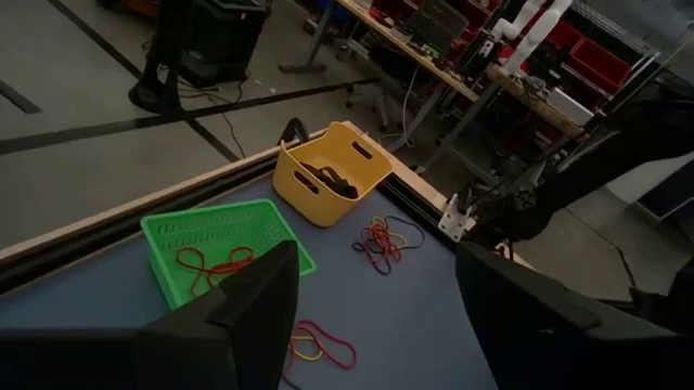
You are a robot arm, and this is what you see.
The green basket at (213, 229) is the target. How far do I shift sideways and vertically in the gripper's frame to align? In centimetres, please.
Left by 16.7 cm, then down by 11.5 cm
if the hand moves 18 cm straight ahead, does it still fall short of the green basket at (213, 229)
Yes
